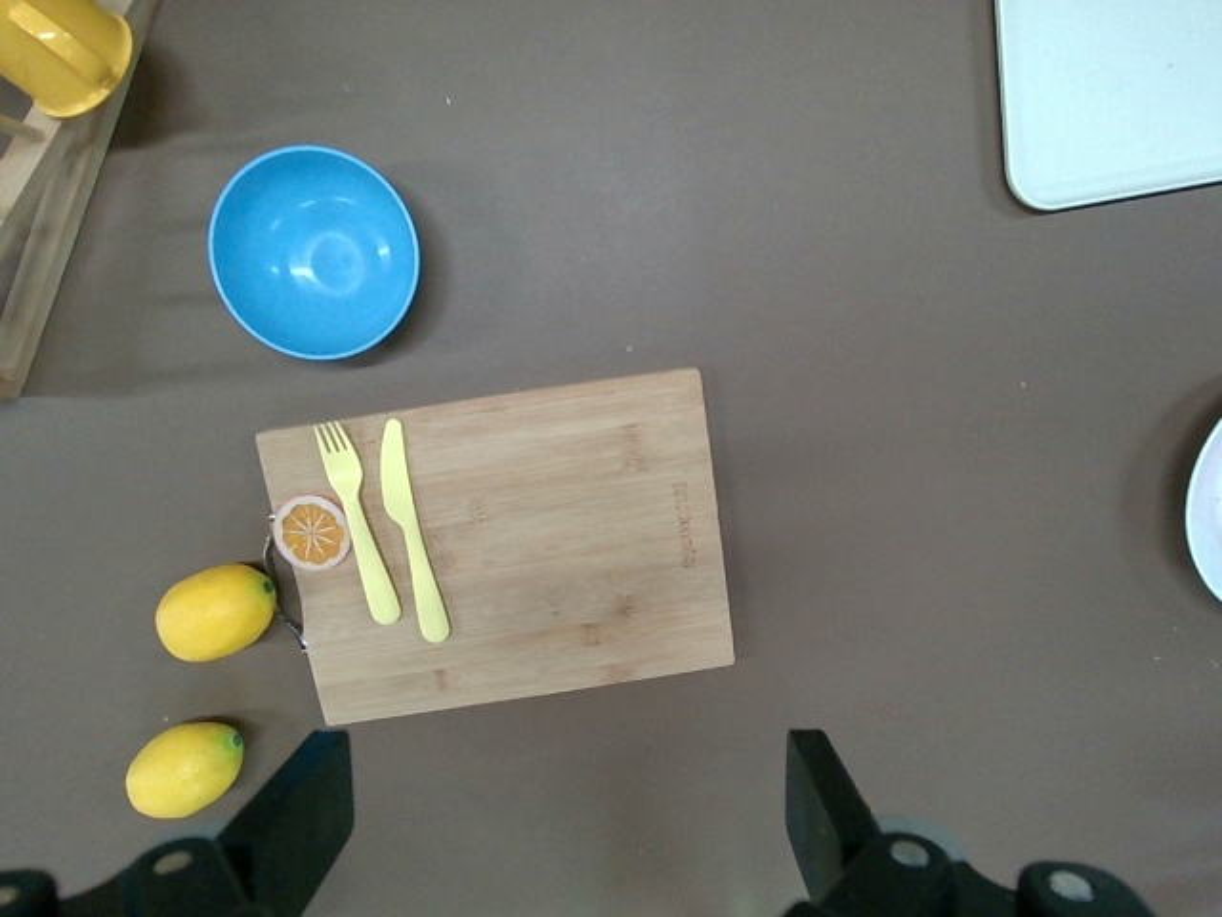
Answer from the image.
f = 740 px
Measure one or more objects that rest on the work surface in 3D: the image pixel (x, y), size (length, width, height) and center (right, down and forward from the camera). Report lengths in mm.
1. blue bowl: [314, 253]; [133, 130, 46]; [-198, -139, 512] mm
2. yellow lemon: [212, 614]; [78, 60, 54]; [-284, 108, 546] mm

